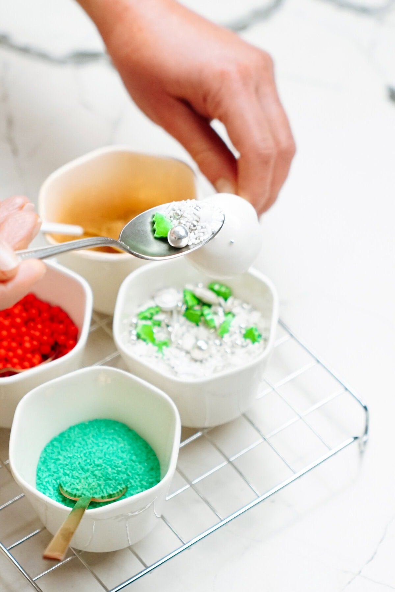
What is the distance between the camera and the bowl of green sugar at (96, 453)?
46.3 centimeters
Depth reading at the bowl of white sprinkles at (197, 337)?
50.8 centimeters
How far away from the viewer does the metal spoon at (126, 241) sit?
45.4 centimeters
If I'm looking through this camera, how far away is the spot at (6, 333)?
49.2 centimeters
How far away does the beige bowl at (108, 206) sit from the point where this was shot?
56.1 centimeters
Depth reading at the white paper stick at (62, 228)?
49.9 centimeters
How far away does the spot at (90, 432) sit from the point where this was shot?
47.4 centimeters
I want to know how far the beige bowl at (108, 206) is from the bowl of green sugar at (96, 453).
15.7 centimeters
